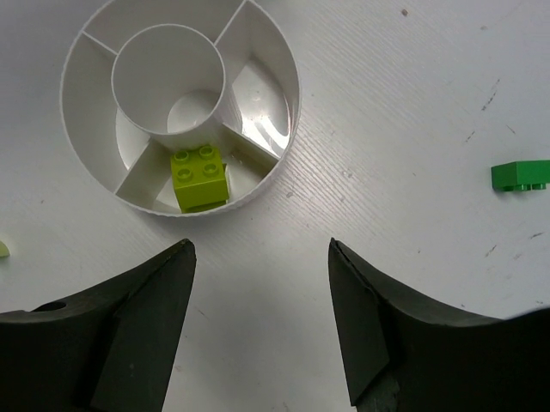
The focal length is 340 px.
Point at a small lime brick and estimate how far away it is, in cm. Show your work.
Location: (201, 188)
Opposite edges: (194, 150), (205, 209)
Apparent size = √((205 − 194)² + (209 − 150)²) = 60 px
Physical size ≈ 3.9 cm
Distance = focal length × physical size ÷ apparent size = 340 × 3.9 ÷ 60 = 22.1 cm
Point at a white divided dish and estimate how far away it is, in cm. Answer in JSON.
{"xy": [167, 76], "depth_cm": 22.8}
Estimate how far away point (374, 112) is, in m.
0.300
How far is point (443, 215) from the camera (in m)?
0.299
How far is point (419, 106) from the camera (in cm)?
30.1
